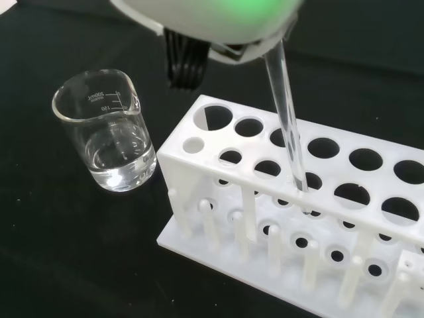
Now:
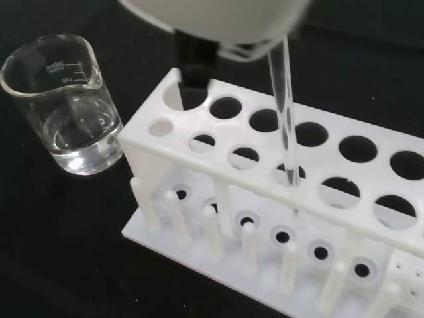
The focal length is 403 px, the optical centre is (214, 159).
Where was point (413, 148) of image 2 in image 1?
[413, 157]
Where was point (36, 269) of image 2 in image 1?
[80, 275]
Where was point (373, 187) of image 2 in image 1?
[381, 191]
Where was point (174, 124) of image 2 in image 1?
[205, 142]
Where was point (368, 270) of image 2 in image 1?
[380, 271]
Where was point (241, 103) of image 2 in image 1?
[262, 123]
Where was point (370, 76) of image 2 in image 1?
[374, 98]
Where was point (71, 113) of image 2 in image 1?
[112, 136]
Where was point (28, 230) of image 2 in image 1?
[72, 241]
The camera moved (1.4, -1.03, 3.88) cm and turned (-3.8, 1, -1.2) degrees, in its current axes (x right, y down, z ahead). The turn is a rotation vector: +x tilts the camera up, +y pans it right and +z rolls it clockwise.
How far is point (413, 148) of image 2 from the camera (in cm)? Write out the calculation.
Same point in image 1: (413, 157)
Lens distortion: small
With the camera's turn undone = (413, 157) rotated by (3.8, -1, 1.2) degrees = (405, 134)
Parallax in y = 134 - 148 = -14 px
Pixels from centre = 134 - 159 = -25 px
Depth = (focal length × move down - pixels from centre × move ahead) / parallax = (403 × (-1.03) - (-25) × 3.88) / (-14) = (-415.09 - (-97)) / (-14) = -318.09 / (-14) = 22.7 cm
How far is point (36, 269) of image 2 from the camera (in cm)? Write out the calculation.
Same point in image 1: (80, 275)
Lens distortion: small
With the camera's turn undone = (80, 275) rotated by (3.8, -1, 1.2) degrees = (72, 244)
Parallax in x = 72 - 36 = 36 px
Pixels from centre = 72 - 214 = -142 px
Depth = (focal length × move right - pixels from centre × move ahead) / parallax = (403 × 1.4 - (-142) × 3.88) / 36 = (564.2 - (-550.96)) / 36 = 1115.16 / 36 = 31.0 cm
